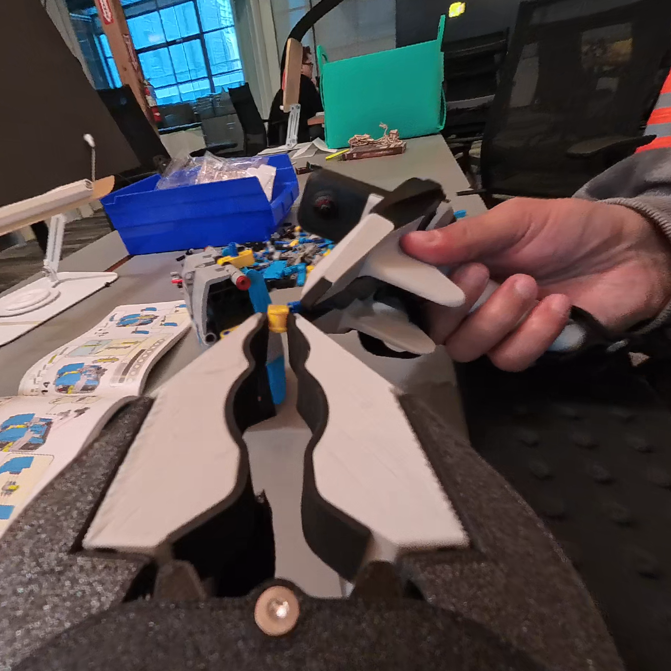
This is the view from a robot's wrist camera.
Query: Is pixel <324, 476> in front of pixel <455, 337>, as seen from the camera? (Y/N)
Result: Y.
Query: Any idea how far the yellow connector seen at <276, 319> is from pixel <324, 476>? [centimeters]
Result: 7.4 cm.
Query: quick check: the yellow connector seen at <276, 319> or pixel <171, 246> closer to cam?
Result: The yellow connector seen at <276, 319>.
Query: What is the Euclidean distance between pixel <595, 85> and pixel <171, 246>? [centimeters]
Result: 126.2 cm.
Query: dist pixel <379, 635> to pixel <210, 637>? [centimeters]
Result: 2.1 cm.
